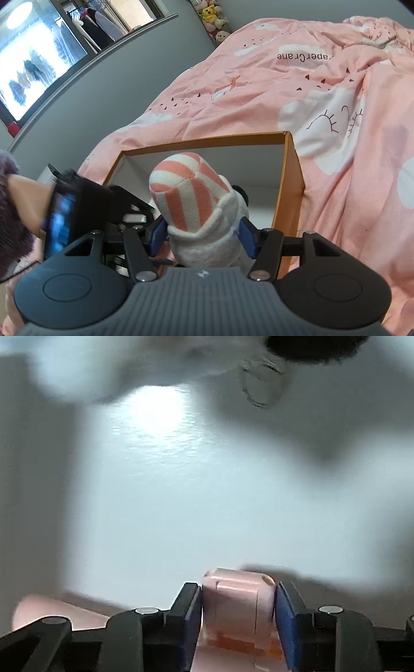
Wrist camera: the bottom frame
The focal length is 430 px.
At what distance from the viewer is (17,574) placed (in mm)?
208

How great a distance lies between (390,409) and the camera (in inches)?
5.81

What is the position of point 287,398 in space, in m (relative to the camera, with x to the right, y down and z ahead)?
(0.031, -0.040, 0.158)

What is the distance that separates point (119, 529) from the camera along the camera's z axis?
18.4 centimetres

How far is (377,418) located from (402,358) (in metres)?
0.026

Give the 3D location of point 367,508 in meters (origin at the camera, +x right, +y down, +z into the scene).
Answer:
(0.060, 0.002, 0.153)

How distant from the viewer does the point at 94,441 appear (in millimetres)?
184

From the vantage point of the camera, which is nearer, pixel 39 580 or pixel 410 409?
pixel 410 409

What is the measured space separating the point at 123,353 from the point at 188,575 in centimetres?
12.2

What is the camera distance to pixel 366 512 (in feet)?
0.503

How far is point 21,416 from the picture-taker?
196 millimetres

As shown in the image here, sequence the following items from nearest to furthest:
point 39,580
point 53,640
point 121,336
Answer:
point 121,336
point 53,640
point 39,580

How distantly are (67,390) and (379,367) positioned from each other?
0.122 m

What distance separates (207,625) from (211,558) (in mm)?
33

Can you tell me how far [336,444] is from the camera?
153 mm

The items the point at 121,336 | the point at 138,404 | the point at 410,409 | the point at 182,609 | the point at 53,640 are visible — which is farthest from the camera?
the point at 138,404

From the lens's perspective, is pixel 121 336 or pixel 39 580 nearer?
pixel 121 336

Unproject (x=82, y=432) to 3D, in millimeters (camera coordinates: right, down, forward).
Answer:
(-57, -32, 186)

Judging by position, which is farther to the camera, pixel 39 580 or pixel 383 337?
pixel 39 580

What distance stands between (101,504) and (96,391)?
117 millimetres

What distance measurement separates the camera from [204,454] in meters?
0.168

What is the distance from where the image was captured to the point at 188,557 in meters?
0.174

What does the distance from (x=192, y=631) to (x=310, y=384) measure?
10.0cm
